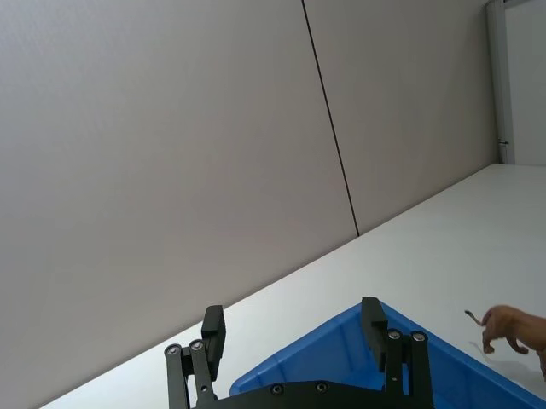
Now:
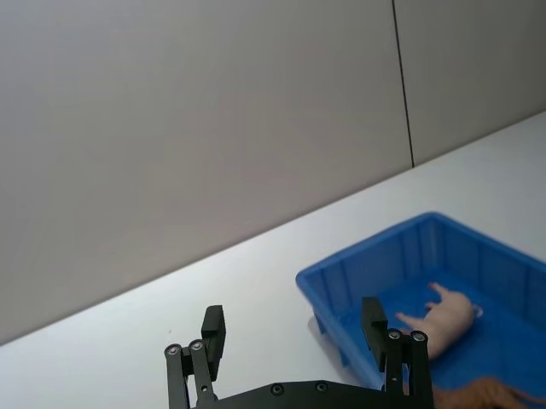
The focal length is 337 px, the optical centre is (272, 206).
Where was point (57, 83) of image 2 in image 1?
out of view
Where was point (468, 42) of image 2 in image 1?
[398, 118]
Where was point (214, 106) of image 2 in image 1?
[150, 189]
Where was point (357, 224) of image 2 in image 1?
[304, 304]
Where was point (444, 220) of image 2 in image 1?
[384, 309]
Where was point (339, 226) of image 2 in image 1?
[285, 307]
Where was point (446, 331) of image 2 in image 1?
out of view
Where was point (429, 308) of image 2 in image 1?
hidden
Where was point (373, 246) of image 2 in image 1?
[312, 345]
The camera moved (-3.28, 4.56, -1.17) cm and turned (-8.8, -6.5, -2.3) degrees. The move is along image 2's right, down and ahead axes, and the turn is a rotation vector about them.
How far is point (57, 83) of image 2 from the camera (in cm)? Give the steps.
Match in image 1: out of view, so can't triangulate
Estimated depth ≈ 41.5 cm
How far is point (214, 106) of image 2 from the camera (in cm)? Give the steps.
Match in image 1: (150, 189)
Lens distortion: small
With the camera's turn undone = (150, 189) rotated by (8.8, 6.5, 2.3) degrees = (192, 134)
Parallax in y = 134 - 106 = 28 px
Pixels from centre = 134 - 206 = -72 px
Depth = (focal length × move down - pixels from centre × move ahead) / parallax = (337 × 4.56 - (-72) × (-1.17)) / 28 = (1536.72 - 84.24) / 28 = 1452.48 / 28 = 51.9 cm
